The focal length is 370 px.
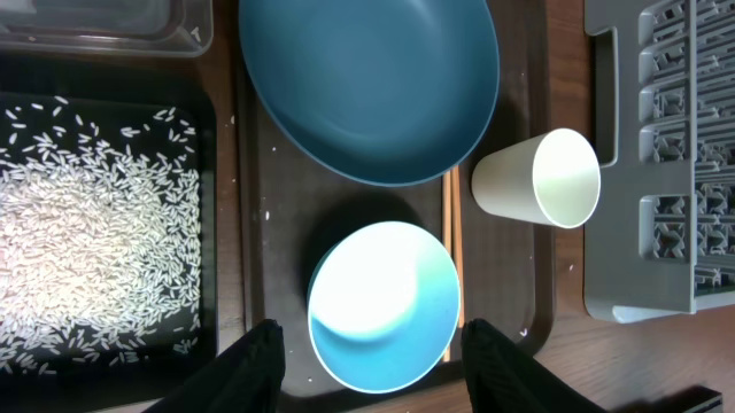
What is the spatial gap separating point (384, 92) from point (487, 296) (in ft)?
0.695

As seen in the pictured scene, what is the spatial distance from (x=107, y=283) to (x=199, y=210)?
0.069 m

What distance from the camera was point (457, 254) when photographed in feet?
1.106

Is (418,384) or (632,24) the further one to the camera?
(632,24)

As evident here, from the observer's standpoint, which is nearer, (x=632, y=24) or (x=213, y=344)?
(x=213, y=344)

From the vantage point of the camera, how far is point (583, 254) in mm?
419

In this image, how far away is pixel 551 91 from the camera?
400 millimetres

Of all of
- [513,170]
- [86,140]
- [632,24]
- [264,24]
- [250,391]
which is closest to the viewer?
[250,391]

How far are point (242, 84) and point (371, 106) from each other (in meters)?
0.100

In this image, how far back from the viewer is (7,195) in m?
0.209

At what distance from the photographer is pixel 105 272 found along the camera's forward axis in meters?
0.228

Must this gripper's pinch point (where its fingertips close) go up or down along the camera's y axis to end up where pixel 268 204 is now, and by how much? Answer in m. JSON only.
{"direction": "up", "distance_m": 0.036}

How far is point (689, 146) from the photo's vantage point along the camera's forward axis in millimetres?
334

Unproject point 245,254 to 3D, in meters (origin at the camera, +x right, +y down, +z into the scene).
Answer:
(-0.088, 0.033, 0.262)

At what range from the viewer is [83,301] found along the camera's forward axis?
22.3cm

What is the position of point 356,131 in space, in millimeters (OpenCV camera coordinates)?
(-11, -61, 298)

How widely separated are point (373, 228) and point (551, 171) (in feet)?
0.555

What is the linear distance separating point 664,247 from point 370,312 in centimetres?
29.0

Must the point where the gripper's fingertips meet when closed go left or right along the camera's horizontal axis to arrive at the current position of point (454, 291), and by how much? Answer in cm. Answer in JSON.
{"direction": "right", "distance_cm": 6.5}

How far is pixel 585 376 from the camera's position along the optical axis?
418mm

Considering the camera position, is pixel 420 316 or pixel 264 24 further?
pixel 420 316

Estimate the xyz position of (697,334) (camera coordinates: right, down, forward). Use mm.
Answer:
(459, 179, 518)

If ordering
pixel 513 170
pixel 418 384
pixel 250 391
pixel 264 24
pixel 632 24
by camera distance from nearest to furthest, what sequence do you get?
pixel 250 391 < pixel 264 24 < pixel 513 170 < pixel 418 384 < pixel 632 24

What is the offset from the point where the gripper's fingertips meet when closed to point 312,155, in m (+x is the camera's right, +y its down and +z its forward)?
(-0.036, -0.067, 0.142)

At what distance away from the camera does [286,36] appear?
10.67 inches

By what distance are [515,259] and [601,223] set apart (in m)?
0.116

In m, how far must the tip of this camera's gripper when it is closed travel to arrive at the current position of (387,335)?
0.219
